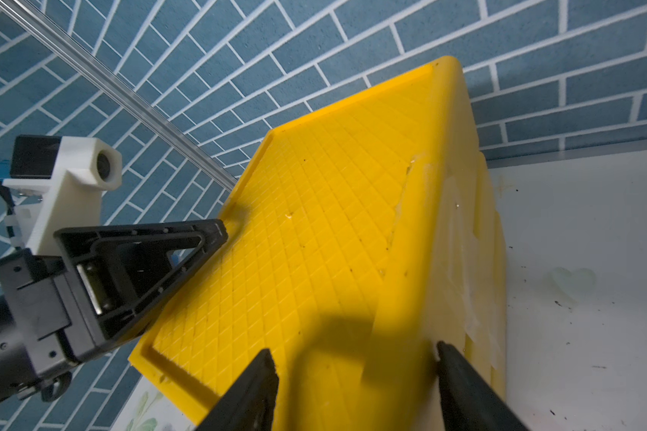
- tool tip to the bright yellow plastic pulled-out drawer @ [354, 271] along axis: 3.0 centimeters
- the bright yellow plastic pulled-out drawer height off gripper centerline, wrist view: up 1.4 centimeters
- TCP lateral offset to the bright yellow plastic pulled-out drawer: left 0.3 centimeters
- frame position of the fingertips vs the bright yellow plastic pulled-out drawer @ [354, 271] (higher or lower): lower
